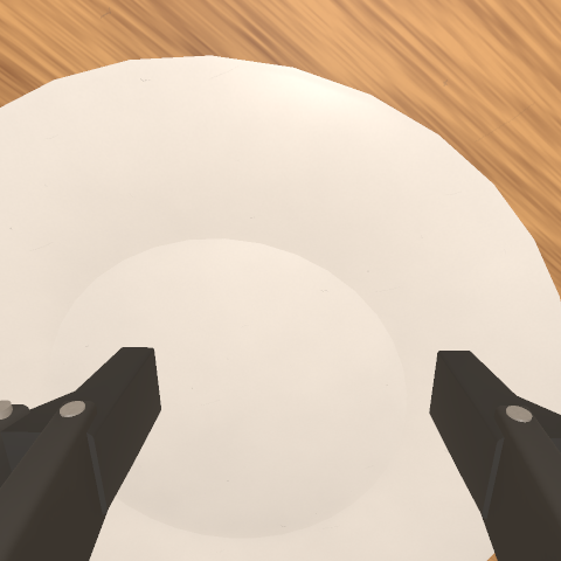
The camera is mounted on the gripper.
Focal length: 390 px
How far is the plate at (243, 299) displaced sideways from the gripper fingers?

left: 2.0 cm

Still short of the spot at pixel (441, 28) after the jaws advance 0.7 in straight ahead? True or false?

true

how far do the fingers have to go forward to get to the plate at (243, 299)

4.0 cm

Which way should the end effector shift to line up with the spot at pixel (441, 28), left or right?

right

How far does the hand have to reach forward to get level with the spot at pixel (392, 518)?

3.6 cm

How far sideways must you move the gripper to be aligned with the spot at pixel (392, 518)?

right: 4.3 cm

